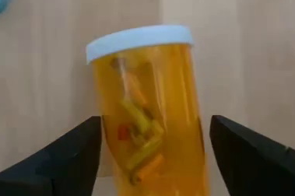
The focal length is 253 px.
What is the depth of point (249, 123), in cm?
13.8
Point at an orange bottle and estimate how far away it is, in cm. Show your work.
Location: (149, 124)
Edge pixels: (104, 127), (199, 116)
Apparent size = sqrt((199 - 104)^2 + (127 - 116)^2) = 96 px
Real size: about 3.7 cm
Depth = focal length * real size / apparent size = 253 * 3.7 / 96 = 9.8 cm
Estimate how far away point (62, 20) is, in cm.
13.2
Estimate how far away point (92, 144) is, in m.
0.088
